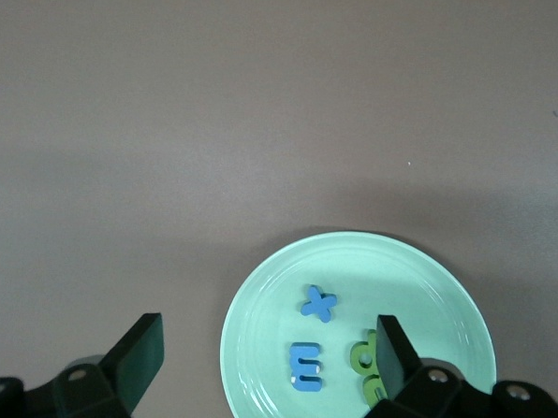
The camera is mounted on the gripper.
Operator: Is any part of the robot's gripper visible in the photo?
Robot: Yes, parts of the black gripper are visible along the lower edge.
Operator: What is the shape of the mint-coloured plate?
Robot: The mint-coloured plate is round.
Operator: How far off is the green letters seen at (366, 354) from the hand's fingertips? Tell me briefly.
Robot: Straight-line range from the fingertips to the green letters seen at (366, 354): 15.3 cm.
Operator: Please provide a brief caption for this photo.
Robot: Colourful letters and a symbol on a plate
